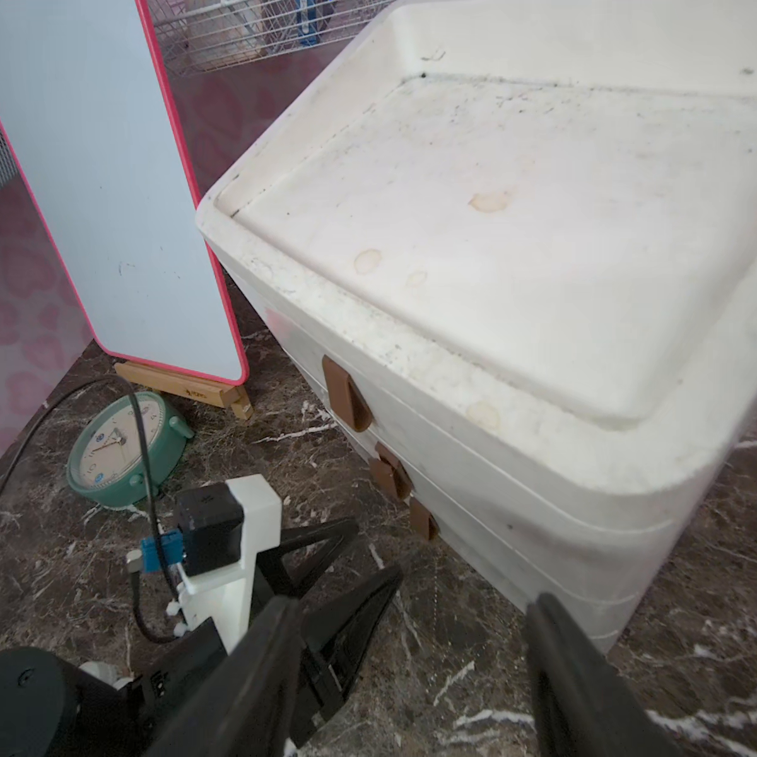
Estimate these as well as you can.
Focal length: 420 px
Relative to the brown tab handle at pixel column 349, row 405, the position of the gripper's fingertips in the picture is lower.
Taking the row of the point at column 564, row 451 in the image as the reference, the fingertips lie below it.
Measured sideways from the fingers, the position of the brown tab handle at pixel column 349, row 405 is 3cm left.
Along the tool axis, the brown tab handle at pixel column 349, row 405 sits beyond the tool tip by 11cm.
